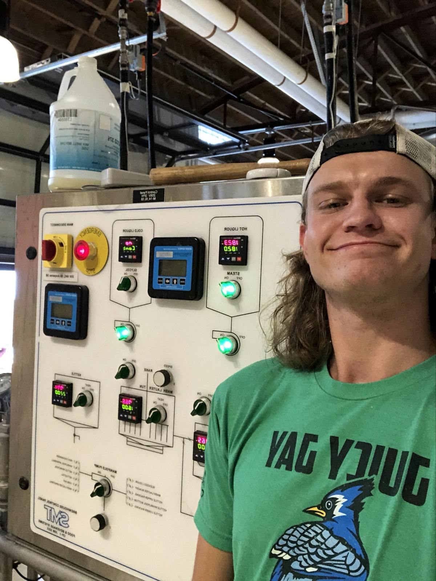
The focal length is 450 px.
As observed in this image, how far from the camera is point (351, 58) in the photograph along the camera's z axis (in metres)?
1.17

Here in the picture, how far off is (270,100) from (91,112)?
129 inches

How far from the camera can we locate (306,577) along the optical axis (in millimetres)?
667

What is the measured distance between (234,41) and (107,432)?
2.01 meters

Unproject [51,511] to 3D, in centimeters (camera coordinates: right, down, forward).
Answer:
(-47, 63, 128)

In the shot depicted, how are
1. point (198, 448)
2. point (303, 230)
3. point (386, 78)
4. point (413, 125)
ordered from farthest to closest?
1. point (386, 78)
2. point (413, 125)
3. point (198, 448)
4. point (303, 230)

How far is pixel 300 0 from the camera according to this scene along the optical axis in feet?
8.89

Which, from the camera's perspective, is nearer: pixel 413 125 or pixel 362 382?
pixel 362 382

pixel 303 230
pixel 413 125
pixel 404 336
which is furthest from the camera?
pixel 413 125

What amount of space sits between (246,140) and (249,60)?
1630 millimetres

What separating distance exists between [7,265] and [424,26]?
406cm

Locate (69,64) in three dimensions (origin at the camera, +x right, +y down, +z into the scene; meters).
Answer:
(-1.04, -1.58, 3.14)

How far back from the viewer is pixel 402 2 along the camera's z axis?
2.83 m

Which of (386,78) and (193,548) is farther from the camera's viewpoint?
(386,78)

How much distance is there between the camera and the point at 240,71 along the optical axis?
3.82 metres

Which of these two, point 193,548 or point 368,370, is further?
point 193,548

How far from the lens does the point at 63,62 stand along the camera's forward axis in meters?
2.59

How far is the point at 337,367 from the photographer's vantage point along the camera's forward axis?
820 mm

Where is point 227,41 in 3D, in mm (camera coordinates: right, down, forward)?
(48, -1252, 2258)

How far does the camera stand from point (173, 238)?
3.55 ft

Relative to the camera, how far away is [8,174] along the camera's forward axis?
438 cm

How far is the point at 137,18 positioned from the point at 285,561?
3250 millimetres
